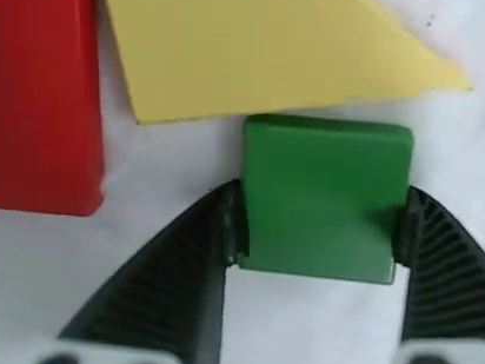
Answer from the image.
**how wide the green square is? Round it. Tell me briefly.**
I'd say 4 cm.

